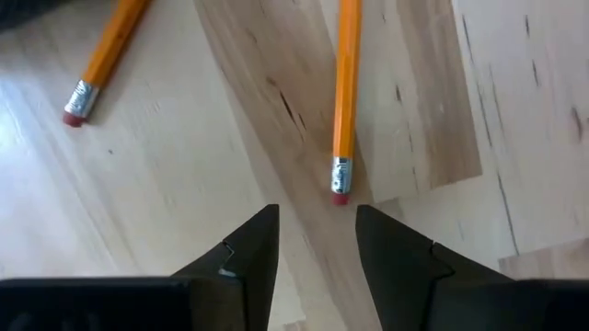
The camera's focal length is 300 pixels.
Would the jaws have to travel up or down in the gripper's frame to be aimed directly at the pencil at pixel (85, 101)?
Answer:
In the tool frame, pointing straight at the pencil at pixel (85, 101) requires the gripper to move up.
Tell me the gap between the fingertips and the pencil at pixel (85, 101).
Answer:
The gap between the jaw tips and the pencil at pixel (85, 101) is about 10.4 centimeters.
